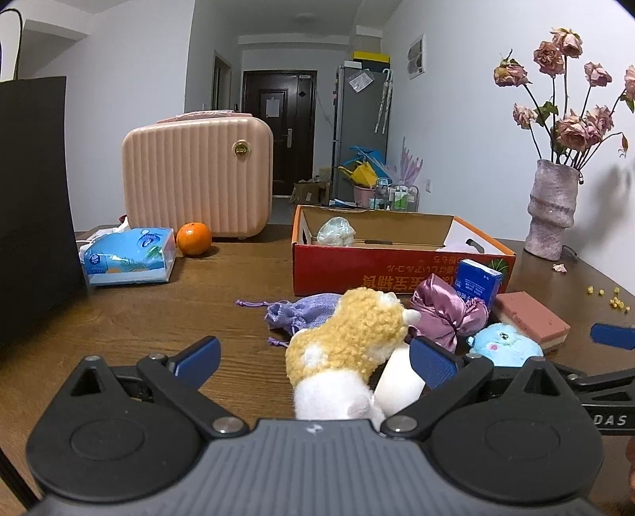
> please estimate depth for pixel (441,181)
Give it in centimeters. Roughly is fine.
approximately 169 centimeters
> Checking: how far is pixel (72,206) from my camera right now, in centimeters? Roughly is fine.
approximately 250 centimeters
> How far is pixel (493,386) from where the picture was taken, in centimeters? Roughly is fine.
approximately 8 centimeters
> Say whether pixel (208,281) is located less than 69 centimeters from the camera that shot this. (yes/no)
yes
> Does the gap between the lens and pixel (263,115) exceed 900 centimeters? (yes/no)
no
